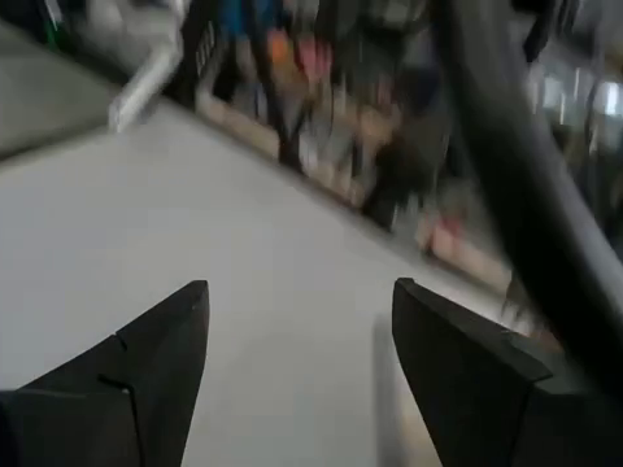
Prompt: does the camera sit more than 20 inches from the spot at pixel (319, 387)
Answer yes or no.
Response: no

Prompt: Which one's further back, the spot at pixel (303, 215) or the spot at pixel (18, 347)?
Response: the spot at pixel (303, 215)

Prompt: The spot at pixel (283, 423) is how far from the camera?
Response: 10.8 inches

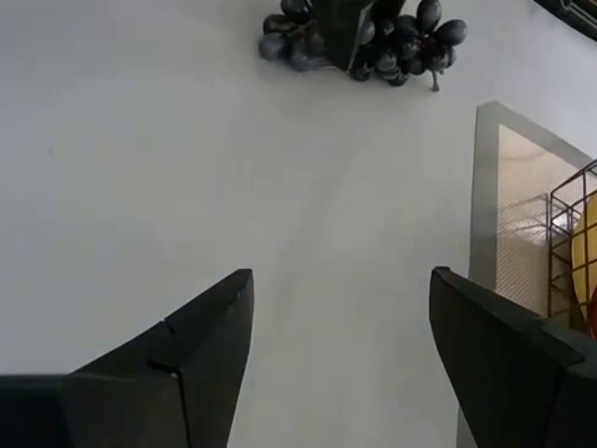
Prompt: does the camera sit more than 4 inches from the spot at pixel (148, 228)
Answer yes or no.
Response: yes

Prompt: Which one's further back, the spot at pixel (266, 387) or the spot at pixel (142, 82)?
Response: the spot at pixel (142, 82)

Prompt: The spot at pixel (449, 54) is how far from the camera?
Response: 10.8 inches

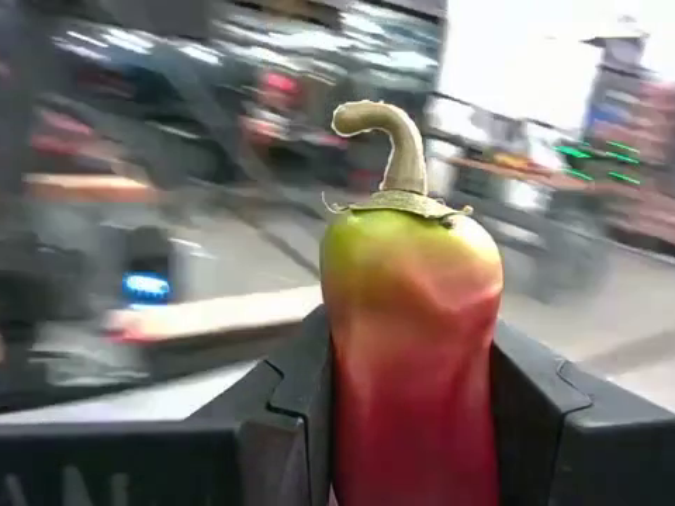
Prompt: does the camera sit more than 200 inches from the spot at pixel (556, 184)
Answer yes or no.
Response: no

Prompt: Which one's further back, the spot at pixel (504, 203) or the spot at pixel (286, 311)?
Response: the spot at pixel (504, 203)

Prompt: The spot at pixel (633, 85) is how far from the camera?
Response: 138.3 inches

